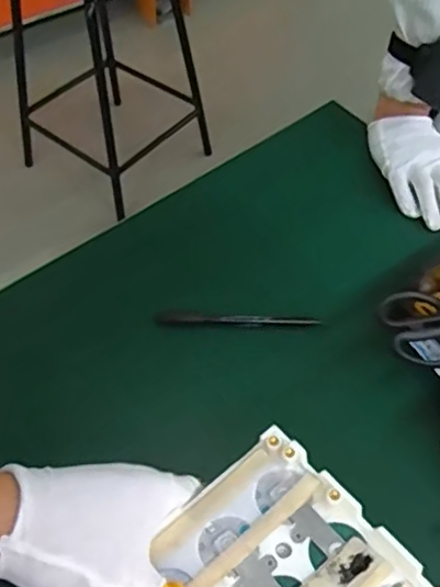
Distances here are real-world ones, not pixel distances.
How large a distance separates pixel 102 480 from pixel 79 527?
0.103 ft

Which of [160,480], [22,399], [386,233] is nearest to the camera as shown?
[160,480]

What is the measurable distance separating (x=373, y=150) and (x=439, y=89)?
0.095m

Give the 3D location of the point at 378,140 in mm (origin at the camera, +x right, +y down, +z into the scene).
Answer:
(182, -173, 747)

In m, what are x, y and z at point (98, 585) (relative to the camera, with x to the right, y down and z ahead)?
(-0.057, 0.137, 0.299)

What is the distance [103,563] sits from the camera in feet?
0.996

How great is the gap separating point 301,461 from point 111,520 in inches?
4.60

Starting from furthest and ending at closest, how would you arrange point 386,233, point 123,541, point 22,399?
point 386,233
point 22,399
point 123,541

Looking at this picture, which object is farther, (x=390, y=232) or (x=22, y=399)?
(x=390, y=232)

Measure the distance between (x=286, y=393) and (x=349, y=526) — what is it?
0.232 meters

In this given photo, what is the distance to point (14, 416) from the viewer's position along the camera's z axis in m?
0.572

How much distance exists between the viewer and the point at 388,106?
751 millimetres

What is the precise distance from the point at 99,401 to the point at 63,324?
79mm

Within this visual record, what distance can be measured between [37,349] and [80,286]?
2.77 inches

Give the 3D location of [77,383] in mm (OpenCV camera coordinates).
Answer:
(-127, 82, 581)

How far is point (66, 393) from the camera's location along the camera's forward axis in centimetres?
57.8

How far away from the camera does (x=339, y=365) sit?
60.0 centimetres

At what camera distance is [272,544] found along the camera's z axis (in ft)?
1.153

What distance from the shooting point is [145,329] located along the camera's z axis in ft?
1.987

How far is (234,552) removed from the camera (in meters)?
0.346

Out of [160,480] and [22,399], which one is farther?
[22,399]

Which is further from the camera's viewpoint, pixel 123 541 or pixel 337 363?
pixel 337 363

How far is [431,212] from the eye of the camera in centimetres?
70.1
